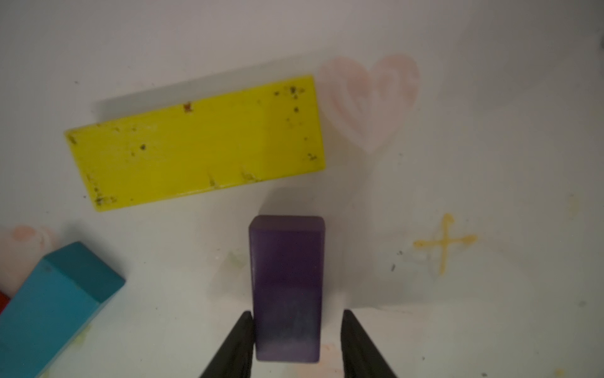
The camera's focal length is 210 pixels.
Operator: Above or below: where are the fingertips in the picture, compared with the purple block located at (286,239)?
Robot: below
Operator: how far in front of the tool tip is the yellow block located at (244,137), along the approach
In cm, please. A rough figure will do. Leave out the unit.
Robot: 1
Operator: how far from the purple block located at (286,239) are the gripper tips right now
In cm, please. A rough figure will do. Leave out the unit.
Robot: 4
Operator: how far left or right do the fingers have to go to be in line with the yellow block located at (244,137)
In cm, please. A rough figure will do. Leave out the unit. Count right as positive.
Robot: -2
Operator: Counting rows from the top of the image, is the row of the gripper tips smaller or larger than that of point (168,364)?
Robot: smaller
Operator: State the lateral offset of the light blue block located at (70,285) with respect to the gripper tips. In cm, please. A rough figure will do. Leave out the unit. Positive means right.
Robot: -10
